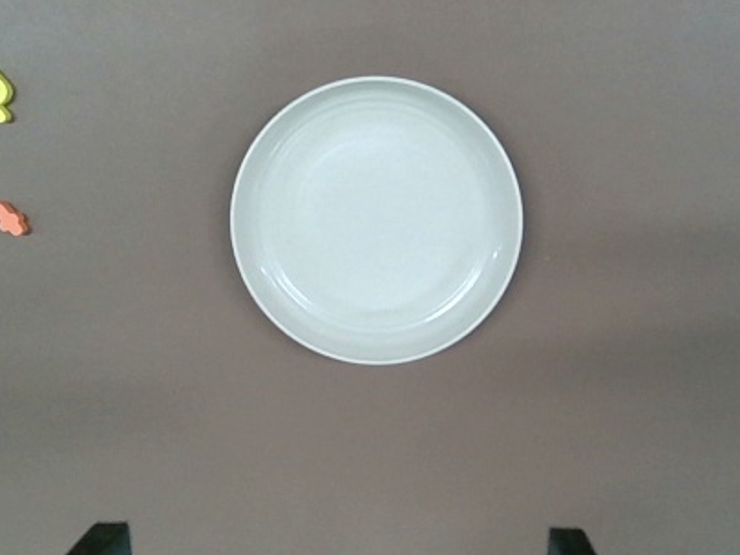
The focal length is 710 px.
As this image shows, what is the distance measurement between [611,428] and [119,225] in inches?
15.61

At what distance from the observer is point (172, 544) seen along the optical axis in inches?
22.75

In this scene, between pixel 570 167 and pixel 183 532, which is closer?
pixel 570 167

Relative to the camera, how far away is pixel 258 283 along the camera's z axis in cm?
50.1

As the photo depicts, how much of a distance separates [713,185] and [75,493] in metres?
0.540

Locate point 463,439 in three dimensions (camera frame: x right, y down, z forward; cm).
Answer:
(7.2, 12.5, 54.4)

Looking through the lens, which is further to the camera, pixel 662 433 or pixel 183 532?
pixel 183 532

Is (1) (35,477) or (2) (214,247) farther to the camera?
(1) (35,477)

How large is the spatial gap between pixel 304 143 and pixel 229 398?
204mm

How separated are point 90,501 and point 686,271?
1.622 feet

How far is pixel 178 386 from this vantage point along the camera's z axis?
543mm

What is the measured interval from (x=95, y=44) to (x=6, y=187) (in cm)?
12.2

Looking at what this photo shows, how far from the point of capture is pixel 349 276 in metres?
0.511

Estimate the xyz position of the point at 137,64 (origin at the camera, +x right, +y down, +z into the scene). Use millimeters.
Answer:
(-157, -144, 484)

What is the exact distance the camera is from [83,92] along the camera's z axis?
49.0 centimetres

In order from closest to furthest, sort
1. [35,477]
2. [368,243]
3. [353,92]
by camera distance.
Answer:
1. [353,92]
2. [368,243]
3. [35,477]

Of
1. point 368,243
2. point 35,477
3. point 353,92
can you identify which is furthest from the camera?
point 35,477

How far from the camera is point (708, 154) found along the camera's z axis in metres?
0.483

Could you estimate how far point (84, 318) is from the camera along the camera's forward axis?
53.2cm

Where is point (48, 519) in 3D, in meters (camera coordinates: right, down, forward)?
(-0.261, 0.197, 0.577)

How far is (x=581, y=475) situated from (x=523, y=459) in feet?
0.160

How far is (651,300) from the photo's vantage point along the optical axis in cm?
51.0

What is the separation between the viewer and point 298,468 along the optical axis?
55.6cm
